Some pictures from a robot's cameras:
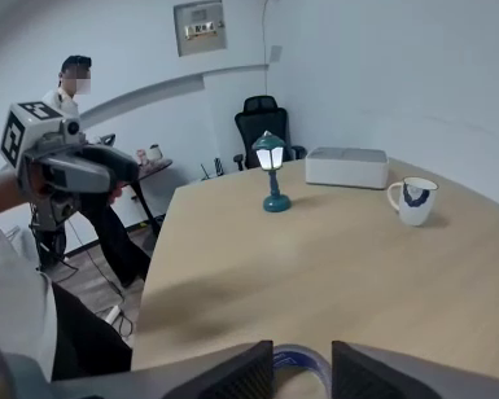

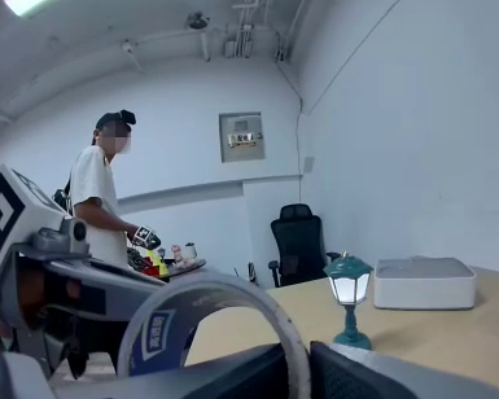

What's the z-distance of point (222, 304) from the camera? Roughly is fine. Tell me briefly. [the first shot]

Around 1 foot.

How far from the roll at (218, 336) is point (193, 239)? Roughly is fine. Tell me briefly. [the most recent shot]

They're about 6 feet apart.

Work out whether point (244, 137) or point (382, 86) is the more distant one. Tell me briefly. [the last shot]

Point (244, 137) is farther.

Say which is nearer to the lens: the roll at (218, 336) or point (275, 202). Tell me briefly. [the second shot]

Going with the roll at (218, 336).

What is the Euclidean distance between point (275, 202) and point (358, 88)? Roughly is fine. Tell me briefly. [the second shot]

It comes to 4 feet.

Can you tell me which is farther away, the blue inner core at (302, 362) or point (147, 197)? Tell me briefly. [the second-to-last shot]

Point (147, 197) is farther.

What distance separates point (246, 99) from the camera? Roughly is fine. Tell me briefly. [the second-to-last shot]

6 feet from the camera.

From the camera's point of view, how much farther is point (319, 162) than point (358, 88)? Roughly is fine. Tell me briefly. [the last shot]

Close to 2 feet.

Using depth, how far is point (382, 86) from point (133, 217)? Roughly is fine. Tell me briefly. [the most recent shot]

Approximately 8 feet.

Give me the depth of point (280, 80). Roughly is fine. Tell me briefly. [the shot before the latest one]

Close to 7 feet.

